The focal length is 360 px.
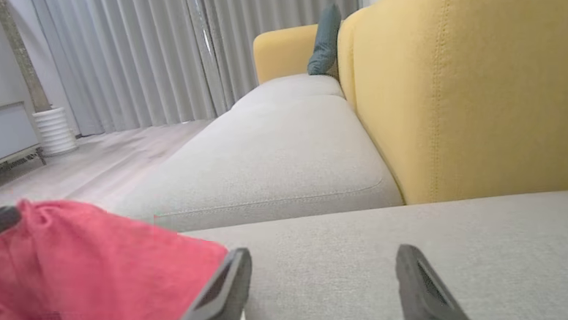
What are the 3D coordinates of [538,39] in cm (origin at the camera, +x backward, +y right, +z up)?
(-46.8, 33.0, 15.8)

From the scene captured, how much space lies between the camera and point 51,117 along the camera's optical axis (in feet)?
10.740

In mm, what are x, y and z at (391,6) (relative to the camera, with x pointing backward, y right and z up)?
(-771, 217, 305)

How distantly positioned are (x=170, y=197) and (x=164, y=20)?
11.494 ft

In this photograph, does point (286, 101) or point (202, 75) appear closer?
point (286, 101)

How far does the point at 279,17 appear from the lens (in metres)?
3.712

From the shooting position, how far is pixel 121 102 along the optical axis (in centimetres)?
400.1

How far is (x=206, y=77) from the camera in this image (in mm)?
3893

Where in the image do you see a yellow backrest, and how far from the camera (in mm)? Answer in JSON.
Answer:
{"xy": [493, 68], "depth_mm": 485}

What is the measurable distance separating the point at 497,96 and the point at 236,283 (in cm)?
51.7

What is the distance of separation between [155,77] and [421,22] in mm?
3735

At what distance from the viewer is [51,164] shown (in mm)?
2977

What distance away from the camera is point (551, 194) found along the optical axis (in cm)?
42.6

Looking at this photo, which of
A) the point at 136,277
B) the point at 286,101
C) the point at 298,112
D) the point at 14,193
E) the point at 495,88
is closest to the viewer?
the point at 136,277

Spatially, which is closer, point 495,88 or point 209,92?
point 495,88

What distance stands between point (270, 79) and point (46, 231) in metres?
2.797

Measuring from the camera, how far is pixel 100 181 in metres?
2.241

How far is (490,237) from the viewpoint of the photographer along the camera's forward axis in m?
0.324
